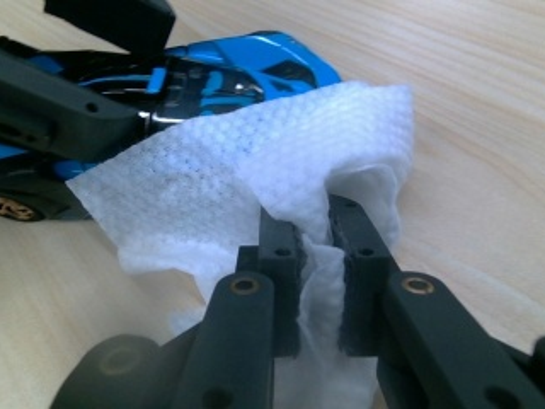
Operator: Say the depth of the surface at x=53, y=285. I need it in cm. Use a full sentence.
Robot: Relative to the camera, the surface at x=53, y=285 sits at a depth of 12.4 centimetres.
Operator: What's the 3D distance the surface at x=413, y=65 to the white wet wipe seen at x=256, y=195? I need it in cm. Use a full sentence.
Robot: The vector from the surface at x=413, y=65 to the white wet wipe seen at x=256, y=195 has a length of 10.3 centimetres.
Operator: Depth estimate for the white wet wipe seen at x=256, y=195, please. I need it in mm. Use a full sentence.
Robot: The range from the camera to the white wet wipe seen at x=256, y=195 is 86 millimetres.
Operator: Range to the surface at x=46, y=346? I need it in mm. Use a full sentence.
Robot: From the lens, the surface at x=46, y=346 is about 114 millimetres away.
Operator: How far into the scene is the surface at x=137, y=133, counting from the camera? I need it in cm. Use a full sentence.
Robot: In camera coordinates, the surface at x=137, y=133 has a depth of 10.8 centimetres.
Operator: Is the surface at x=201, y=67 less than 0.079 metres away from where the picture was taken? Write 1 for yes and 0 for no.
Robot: 0
